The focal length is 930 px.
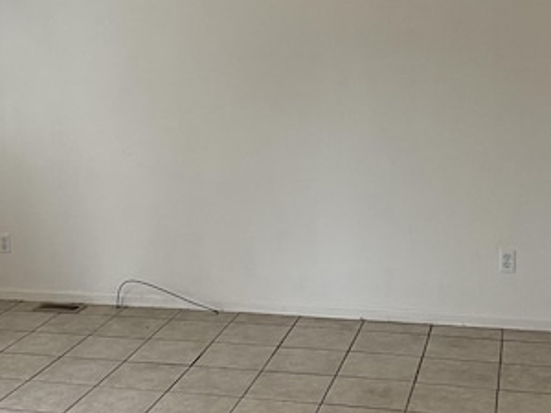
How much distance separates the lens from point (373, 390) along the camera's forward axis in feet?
13.7

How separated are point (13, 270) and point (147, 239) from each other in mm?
915

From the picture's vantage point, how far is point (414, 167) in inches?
193

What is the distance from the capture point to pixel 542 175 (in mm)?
4762

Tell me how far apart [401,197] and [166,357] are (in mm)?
1459

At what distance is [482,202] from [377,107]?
0.71 m

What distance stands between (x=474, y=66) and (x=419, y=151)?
503mm

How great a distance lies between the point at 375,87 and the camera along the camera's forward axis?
192 inches

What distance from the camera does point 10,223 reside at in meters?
5.55

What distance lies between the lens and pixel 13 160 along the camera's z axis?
5.47 m

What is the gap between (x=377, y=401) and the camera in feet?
13.3

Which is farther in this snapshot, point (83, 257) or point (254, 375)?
point (83, 257)

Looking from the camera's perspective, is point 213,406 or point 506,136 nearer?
point 213,406

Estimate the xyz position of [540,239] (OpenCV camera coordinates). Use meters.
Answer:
(1.30, 0.16, 4.82)

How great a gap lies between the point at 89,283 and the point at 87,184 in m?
0.60

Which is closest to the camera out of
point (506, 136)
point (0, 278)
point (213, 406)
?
point (213, 406)

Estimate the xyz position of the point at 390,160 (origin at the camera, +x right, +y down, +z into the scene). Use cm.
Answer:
(59, -24, 493)

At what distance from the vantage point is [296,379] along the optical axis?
4297mm

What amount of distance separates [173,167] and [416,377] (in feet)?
5.90

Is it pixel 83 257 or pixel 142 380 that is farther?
pixel 83 257

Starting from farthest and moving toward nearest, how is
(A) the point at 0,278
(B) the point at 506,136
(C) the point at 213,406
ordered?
(A) the point at 0,278, (B) the point at 506,136, (C) the point at 213,406

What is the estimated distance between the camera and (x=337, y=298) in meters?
5.14

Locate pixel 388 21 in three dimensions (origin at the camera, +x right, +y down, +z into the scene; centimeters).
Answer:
(57, -95, 481)
